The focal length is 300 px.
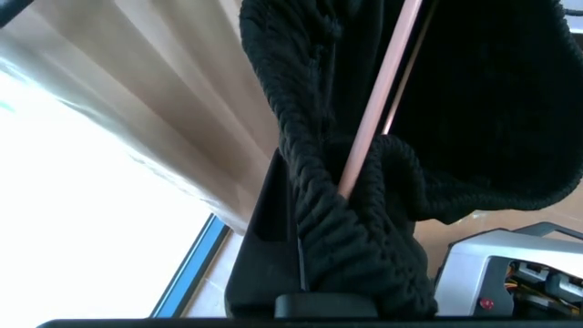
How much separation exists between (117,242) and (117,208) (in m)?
0.133

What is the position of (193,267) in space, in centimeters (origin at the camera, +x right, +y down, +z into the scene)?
(-41.0, 44.5, 127.7)

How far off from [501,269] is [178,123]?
971 millimetres

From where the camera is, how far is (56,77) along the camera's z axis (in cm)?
49.4

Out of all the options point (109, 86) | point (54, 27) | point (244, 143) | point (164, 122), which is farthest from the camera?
point (244, 143)

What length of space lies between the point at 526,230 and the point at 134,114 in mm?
1098

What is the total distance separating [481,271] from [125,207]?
1123 mm

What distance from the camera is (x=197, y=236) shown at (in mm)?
1346

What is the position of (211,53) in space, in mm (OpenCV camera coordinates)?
(-201, -290, 775)

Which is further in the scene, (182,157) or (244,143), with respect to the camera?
(244,143)

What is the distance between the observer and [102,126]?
22.81 inches

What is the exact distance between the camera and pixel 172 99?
71.3cm

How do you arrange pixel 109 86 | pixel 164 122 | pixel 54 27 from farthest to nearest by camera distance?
pixel 164 122, pixel 109 86, pixel 54 27

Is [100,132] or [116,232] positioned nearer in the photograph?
[100,132]

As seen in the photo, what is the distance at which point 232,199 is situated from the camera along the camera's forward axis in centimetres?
100.2

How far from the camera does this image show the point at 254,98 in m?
0.962

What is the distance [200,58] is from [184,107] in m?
0.133

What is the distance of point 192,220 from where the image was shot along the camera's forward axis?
4.312 ft

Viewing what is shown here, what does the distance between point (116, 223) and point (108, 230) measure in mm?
29

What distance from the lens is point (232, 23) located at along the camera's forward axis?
2.453 ft

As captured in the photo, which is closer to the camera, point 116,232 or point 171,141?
point 171,141

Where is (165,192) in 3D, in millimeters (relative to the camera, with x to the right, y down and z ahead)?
(-473, 109, 1138)

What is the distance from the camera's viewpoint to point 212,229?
133.5cm
